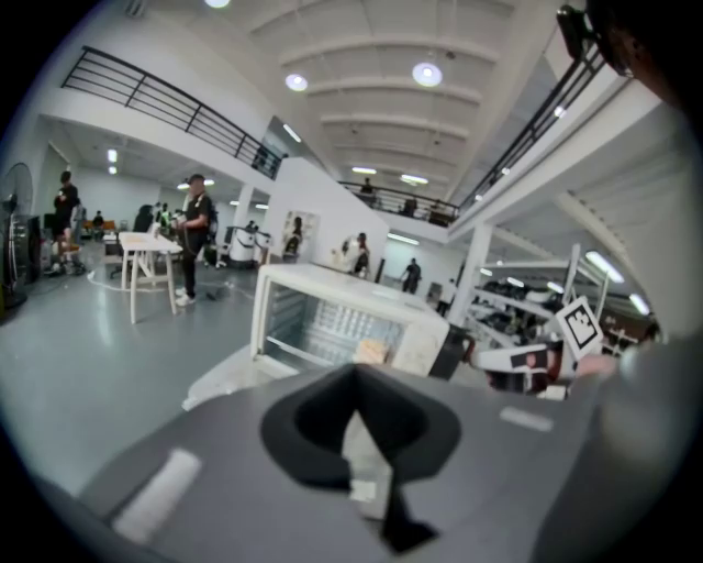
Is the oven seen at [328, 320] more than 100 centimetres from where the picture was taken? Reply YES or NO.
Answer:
NO
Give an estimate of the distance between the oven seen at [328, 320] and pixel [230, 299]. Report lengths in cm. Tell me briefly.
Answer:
Roughly 233.4 centimetres in a straight line.
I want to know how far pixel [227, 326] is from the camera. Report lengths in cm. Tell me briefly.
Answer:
156.5 centimetres.
